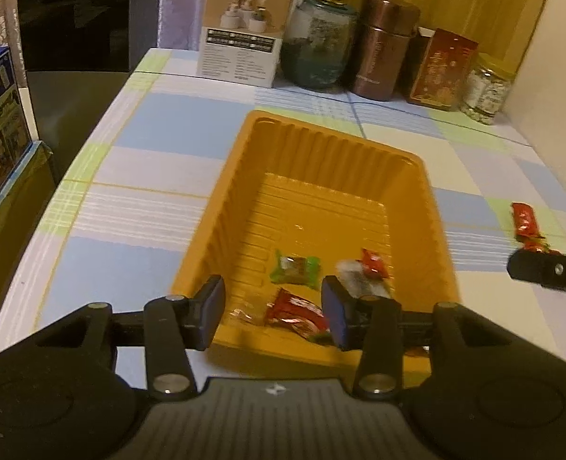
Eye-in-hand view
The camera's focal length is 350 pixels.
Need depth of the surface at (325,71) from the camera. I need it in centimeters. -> 56.6
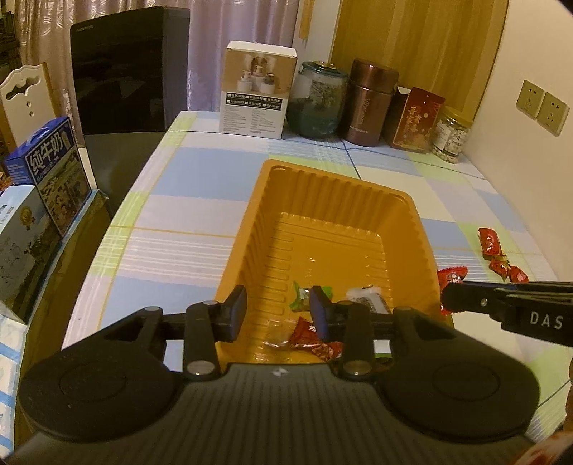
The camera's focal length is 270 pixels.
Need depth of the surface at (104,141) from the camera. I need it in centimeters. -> 68.7
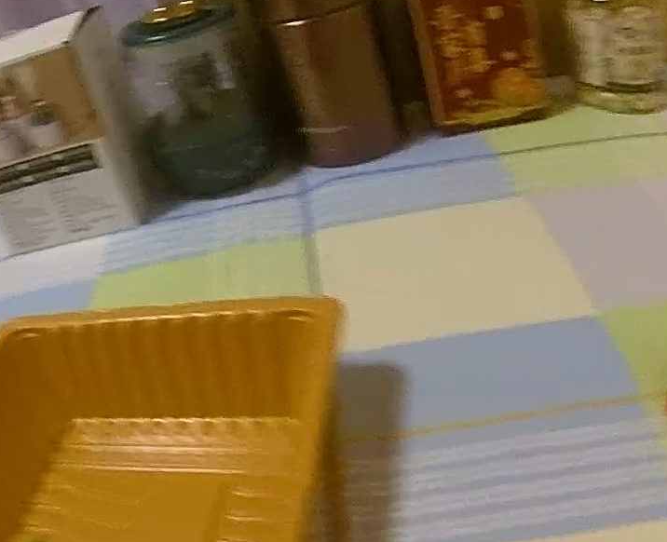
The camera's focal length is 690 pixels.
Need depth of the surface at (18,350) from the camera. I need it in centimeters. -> 38.3
